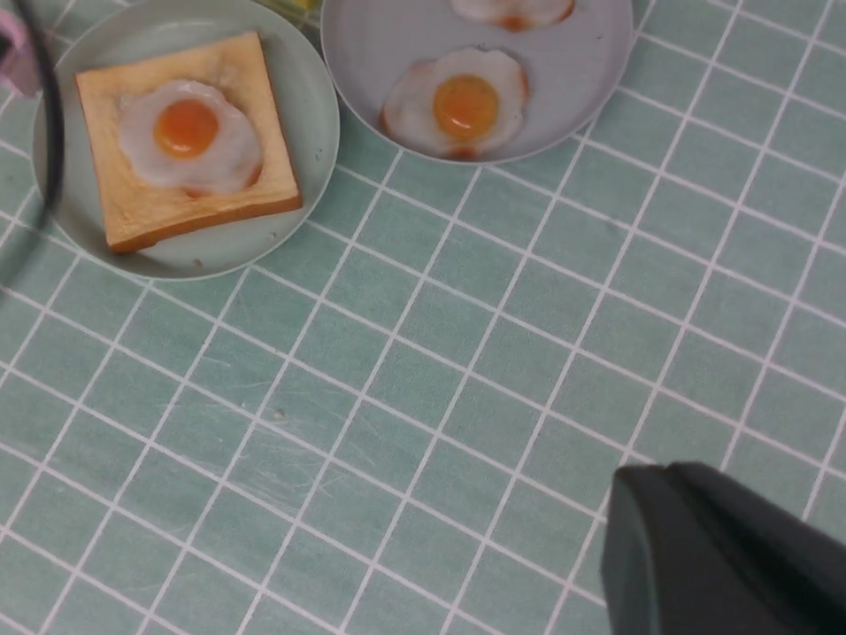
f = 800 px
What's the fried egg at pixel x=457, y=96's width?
82 mm

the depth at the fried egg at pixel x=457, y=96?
493 mm

